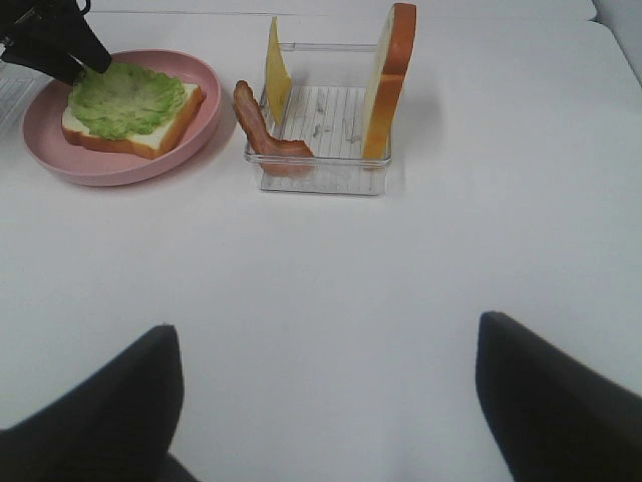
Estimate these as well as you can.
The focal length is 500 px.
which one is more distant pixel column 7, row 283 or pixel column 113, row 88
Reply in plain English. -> Pixel column 113, row 88, by depth.
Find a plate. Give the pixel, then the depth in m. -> column 131, row 166, 0.508m
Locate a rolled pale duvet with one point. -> I can't spot any rolled pale duvet.
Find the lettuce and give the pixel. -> column 125, row 100
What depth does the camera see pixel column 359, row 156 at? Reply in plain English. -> It's about 0.514m away.
